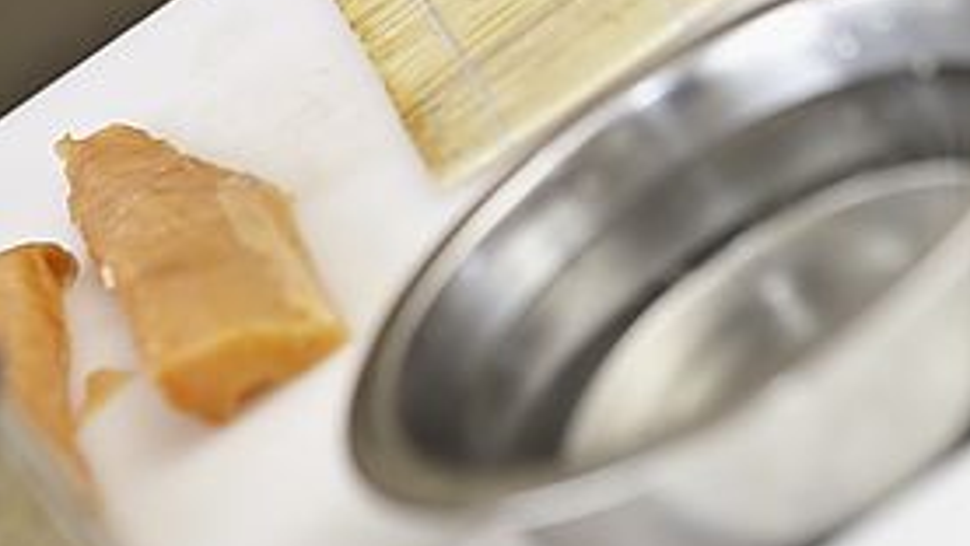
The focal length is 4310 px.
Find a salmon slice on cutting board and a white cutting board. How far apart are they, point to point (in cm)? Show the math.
Salmon slice on cutting board: at (197, 267), depth ≈ 116.5 cm
White cutting board: at (376, 201), depth ≈ 122.1 cm
Difference in the image plane ≈ 4.7 cm
Depth difference = 122.1 − 116.5 = 5.6 cm
Distance = √(difference in the image plane² + depth difference²) = √(4.7² + 5.6²) = 7.3 cm
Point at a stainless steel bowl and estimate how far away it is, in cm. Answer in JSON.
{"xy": [730, 285], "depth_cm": 102.8}
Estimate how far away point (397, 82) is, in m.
1.279
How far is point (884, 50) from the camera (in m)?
1.036
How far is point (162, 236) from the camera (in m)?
1.193
